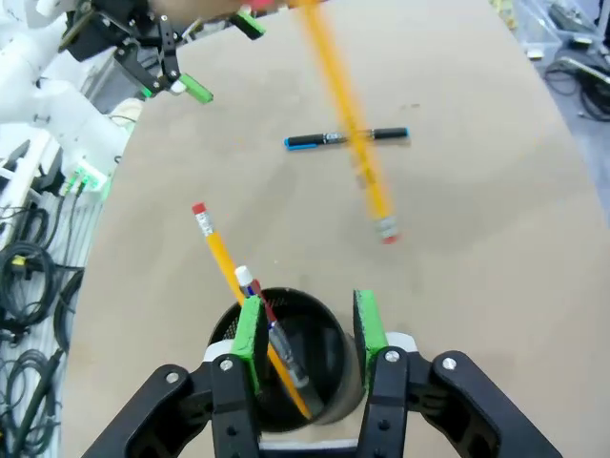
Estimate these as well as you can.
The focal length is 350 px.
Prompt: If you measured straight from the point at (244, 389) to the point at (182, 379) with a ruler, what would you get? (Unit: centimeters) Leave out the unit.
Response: 2.0

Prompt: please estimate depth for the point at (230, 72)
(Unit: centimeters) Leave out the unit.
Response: 48.0

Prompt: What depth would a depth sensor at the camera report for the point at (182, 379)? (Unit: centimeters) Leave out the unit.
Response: 9.7

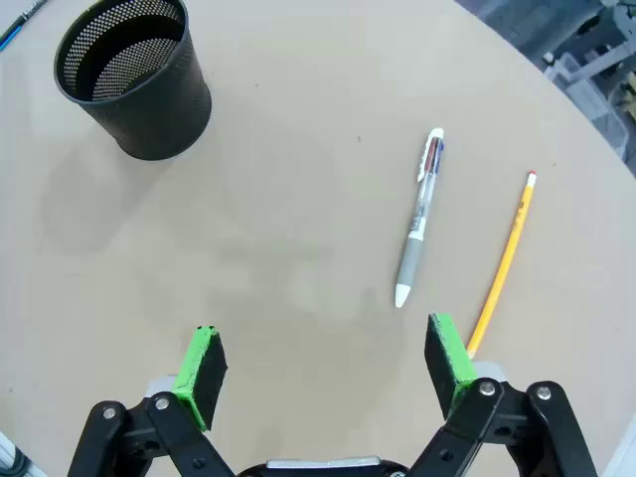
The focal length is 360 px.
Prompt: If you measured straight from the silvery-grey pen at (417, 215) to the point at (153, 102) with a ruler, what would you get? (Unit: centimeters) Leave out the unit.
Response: 19.4

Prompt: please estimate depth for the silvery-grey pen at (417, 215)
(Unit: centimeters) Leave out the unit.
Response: 26.1

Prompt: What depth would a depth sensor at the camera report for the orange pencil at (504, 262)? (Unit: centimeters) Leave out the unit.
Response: 26.7

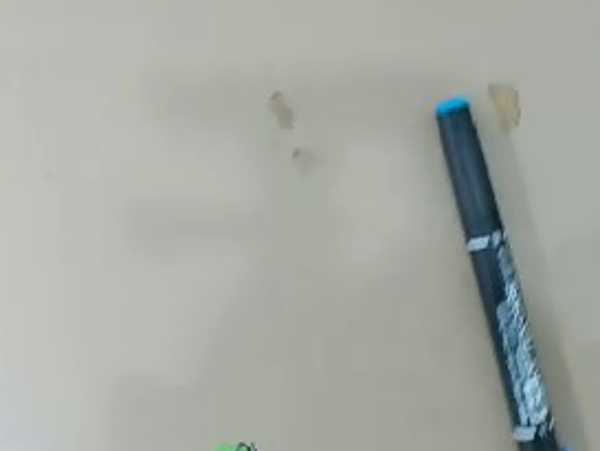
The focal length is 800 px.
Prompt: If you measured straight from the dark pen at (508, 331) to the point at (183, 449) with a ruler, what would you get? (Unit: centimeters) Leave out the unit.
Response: 9.9

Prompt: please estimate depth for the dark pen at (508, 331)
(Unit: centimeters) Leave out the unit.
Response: 19.2

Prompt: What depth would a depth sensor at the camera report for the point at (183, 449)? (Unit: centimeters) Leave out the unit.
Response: 22.3

